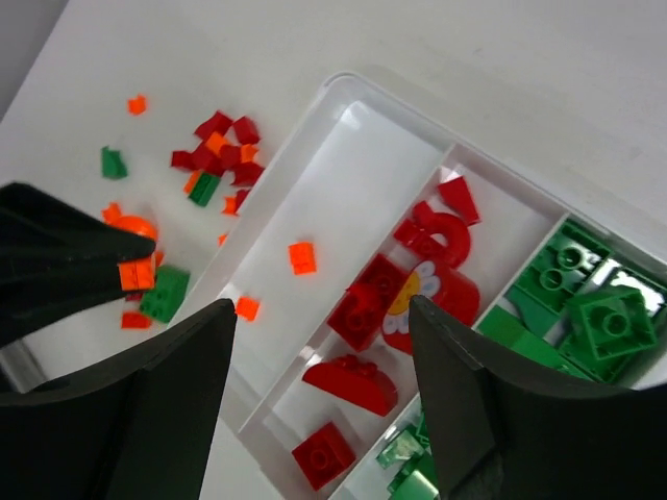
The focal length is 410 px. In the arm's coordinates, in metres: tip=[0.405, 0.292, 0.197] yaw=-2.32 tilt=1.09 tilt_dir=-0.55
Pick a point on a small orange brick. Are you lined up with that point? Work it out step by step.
Small orange brick: pixel (216, 141)
Where the gripper would land, going straight down: (398, 313)
Offset right in the picture ≈ -0.163 m
Offset up in the picture ≈ 0.156 m
Picture right, in the arm's axes = (cos(yaw), sin(yaw)) = (cos(-2.32), sin(-2.32)) = (-0.681, -0.732)
Picture up, in the arm's axes = (-sin(yaw), cos(yaw)) = (0.732, -0.681)
Move = offset right · picture right + offset up · picture up = -0.163 · (-0.681, -0.732) + 0.156 · (0.732, -0.681) = (0.225, 0.013) m
Goal = tip + move = (0.405, 0.292) + (0.225, 0.013) = (0.630, 0.305) m
Distance to move = √(0.225² + 0.013²) = 0.225 m
Lined up (within 0.02 m)? 0.225 ≥ 0.02, so no
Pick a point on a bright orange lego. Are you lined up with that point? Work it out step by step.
Bright orange lego: pixel (302, 252)
Where the gripper would land, going straight down: (398, 313)
Offset right in the picture ≈ -0.080 m
Offset up in the picture ≈ 0.049 m
Picture right, in the arm's axes = (cos(yaw), sin(yaw)) = (cos(-2.32), sin(-2.32)) = (-0.681, -0.732)
Picture up, in the arm's axes = (-sin(yaw), cos(yaw)) = (0.732, -0.681)
Move = offset right · picture right + offset up · picture up = -0.080 · (-0.681, -0.732) + 0.049 · (0.732, -0.681) = (0.090, 0.025) m
Goal = tip + move = (0.405, 0.292) + (0.090, 0.025) = (0.495, 0.317) m
Distance to move = √(0.090² + 0.025²) = 0.093 m
Lined up (within 0.02 m)? 0.093 ≥ 0.02, so no
